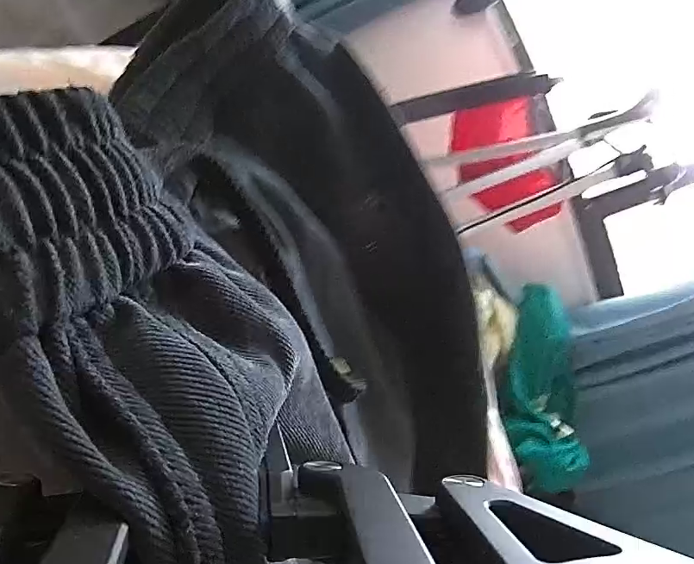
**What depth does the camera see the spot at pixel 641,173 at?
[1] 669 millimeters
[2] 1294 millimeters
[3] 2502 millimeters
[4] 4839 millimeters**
[2] 1294 millimeters

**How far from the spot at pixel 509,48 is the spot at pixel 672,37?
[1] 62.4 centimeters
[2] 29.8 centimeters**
[1] 62.4 centimeters

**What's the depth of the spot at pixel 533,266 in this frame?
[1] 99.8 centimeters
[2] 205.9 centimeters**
[2] 205.9 centimeters

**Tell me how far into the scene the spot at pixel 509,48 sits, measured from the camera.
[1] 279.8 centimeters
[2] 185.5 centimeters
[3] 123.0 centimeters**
[2] 185.5 centimeters

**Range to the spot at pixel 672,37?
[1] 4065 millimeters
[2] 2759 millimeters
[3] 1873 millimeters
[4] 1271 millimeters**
[3] 1873 millimeters

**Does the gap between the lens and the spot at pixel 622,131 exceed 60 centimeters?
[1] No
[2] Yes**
[2] Yes

